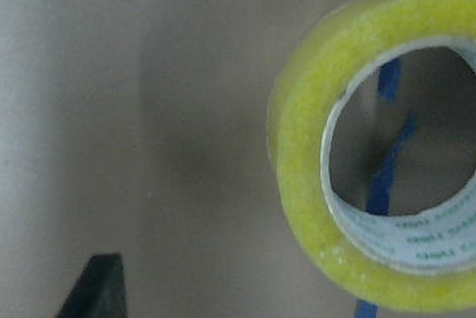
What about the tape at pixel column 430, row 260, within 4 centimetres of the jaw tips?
No
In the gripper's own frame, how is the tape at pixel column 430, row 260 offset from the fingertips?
4.8 centimetres right, 2.5 centimetres down, 6.3 centimetres forward
